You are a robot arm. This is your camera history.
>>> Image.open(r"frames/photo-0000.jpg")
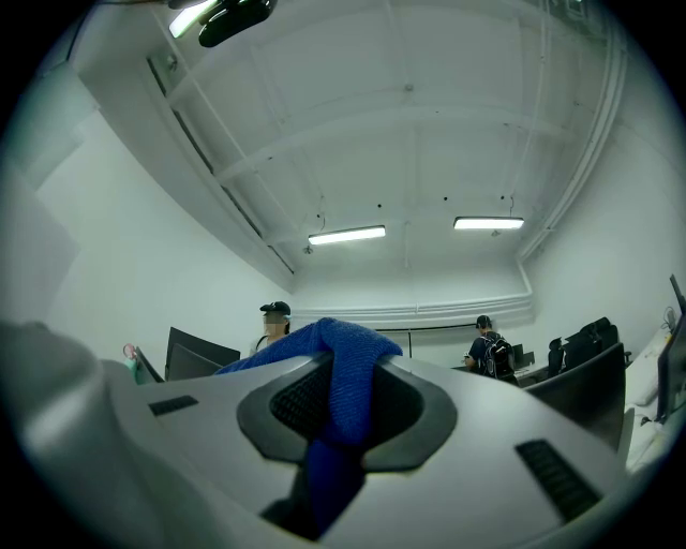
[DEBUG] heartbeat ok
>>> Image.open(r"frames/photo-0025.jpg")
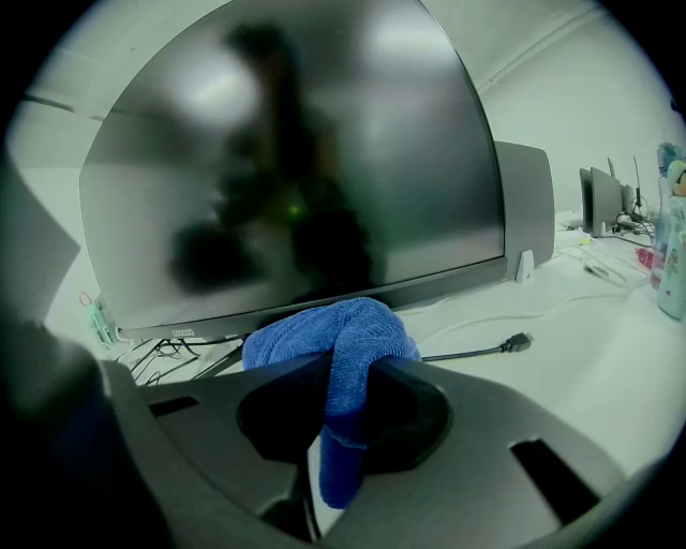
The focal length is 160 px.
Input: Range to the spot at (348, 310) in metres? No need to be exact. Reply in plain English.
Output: The spot at (348, 310) sits about 0.1 meters away.
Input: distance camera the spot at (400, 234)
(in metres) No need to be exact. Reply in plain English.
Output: Roughly 0.1 meters.
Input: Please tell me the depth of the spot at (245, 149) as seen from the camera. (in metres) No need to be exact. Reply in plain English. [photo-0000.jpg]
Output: 1.7 meters or so.
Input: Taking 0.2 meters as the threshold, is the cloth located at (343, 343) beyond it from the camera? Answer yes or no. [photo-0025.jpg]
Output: No.
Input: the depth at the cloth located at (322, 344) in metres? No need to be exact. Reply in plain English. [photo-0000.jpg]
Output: Depth: 0.1 meters.
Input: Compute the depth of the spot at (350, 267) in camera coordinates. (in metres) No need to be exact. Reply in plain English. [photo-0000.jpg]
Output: Roughly 3.5 meters from the viewpoint.
